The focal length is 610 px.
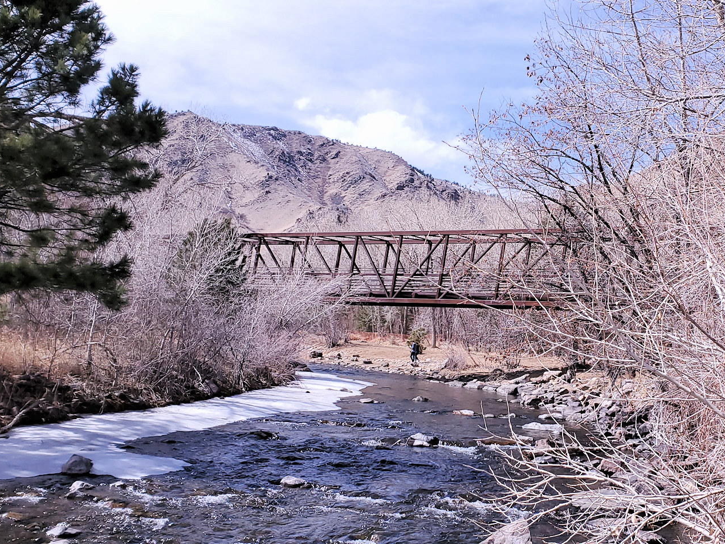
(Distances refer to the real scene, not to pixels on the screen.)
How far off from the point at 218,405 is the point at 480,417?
598 centimetres

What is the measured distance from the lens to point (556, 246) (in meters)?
14.9

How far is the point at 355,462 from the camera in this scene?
9.36 metres

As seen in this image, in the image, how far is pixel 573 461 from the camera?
12.3ft

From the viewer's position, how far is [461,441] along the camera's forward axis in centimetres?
1117

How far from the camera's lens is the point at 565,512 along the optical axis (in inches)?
276

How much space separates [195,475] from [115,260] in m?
5.68

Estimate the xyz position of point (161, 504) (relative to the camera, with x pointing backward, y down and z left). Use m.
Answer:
(-6.72, 2.55, 2.20)

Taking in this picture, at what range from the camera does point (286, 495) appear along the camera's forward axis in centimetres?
747

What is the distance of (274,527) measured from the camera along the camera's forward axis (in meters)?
6.29

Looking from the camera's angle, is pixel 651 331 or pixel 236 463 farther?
pixel 236 463

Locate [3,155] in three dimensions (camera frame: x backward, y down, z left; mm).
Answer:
(-7889, -1489, 4589)

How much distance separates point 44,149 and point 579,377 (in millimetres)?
16257

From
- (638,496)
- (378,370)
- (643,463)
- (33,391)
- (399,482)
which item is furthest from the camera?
(378,370)

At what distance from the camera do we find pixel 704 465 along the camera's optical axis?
4327mm

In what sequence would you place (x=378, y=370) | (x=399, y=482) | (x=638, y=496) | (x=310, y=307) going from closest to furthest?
(x=638, y=496) → (x=399, y=482) → (x=310, y=307) → (x=378, y=370)

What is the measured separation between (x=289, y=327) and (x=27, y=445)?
35.7ft

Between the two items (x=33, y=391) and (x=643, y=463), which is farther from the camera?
(x=33, y=391)

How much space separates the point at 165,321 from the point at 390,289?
1679cm

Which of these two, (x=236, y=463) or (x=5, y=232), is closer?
(x=236, y=463)

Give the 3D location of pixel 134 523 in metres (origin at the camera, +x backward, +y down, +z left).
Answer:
(-6.05, 2.48, 2.25)

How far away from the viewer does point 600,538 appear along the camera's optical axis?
10.7 ft

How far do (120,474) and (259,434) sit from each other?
11.6 feet
